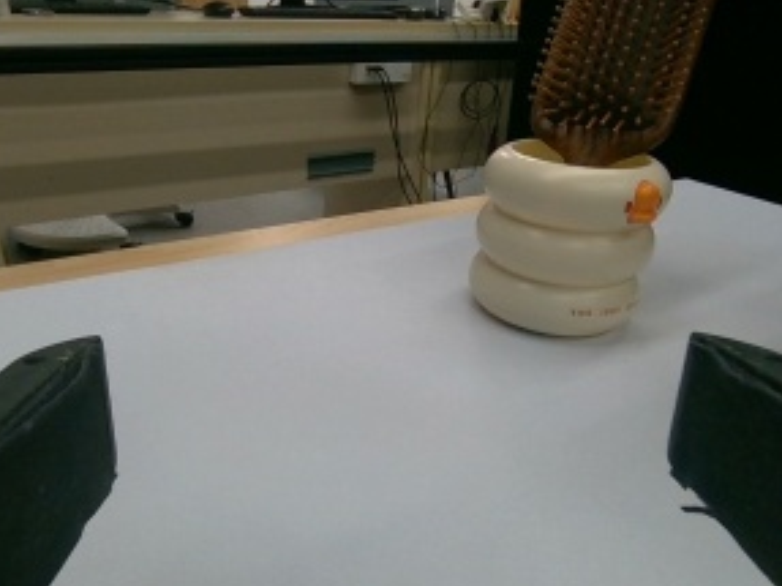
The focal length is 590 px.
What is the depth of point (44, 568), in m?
0.071
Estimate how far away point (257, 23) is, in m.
1.378
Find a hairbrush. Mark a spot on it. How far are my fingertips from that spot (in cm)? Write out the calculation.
Where the fingertips would meet: at (378, 361), depth ≈ 11.4 cm
Hairbrush: at (614, 77), depth ≈ 33.7 cm
Forward = object depth − fingertip depth = 33.7 − 11.4 = 22.3 cm
Right of the fingertips ≈ 15.5 cm
Down from the fingertips ≈ -14.8 cm
Total distance = √(forward² + right² + down²) = √(22.3² + 15.5² + (-14.8)²) = 30.9 cm
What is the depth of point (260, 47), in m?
1.108
